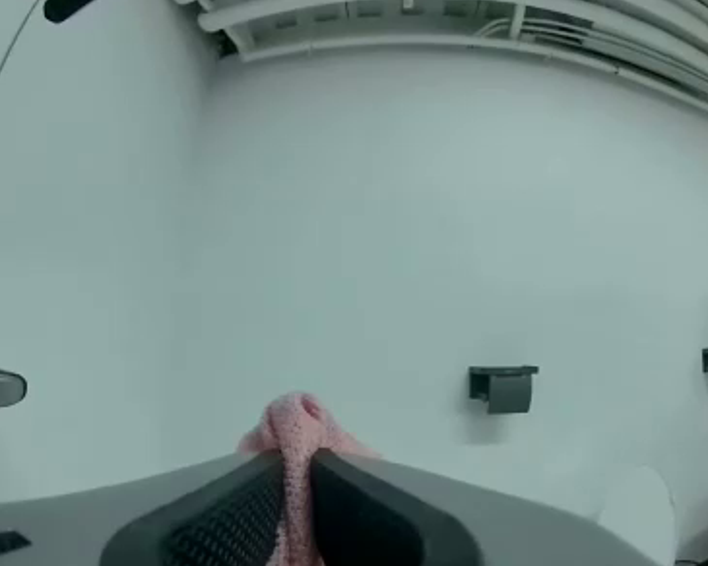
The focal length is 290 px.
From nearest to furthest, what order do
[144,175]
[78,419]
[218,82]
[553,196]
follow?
[78,419] < [144,175] < [553,196] < [218,82]

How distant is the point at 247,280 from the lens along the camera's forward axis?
3.179 ft

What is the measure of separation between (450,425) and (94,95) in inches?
57.47

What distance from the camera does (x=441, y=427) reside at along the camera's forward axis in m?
0.849

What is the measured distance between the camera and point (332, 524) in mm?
81

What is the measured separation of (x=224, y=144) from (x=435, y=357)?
1.150m

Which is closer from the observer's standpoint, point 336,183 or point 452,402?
point 452,402

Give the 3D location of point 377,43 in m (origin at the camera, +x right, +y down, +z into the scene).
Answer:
(0.142, -1.065, 1.146)

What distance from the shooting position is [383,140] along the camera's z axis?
3.535 ft

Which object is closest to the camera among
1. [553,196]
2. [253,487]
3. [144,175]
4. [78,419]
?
[253,487]

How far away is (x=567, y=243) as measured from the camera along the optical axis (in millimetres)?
970

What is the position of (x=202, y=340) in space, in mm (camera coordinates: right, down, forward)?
(-525, 198, 926)

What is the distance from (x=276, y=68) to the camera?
3.910 ft

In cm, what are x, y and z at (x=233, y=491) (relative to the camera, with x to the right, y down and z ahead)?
(-3.1, 5.7, 6.4)

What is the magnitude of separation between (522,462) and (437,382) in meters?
0.395

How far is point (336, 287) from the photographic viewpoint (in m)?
0.955

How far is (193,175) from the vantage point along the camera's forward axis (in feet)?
3.527

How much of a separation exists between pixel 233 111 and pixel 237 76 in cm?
24.0

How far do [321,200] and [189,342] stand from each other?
2.281 ft

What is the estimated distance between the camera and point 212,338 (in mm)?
926

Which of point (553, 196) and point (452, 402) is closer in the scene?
point (452, 402)

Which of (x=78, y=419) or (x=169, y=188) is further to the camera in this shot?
(x=169, y=188)

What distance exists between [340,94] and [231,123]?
0.476 m
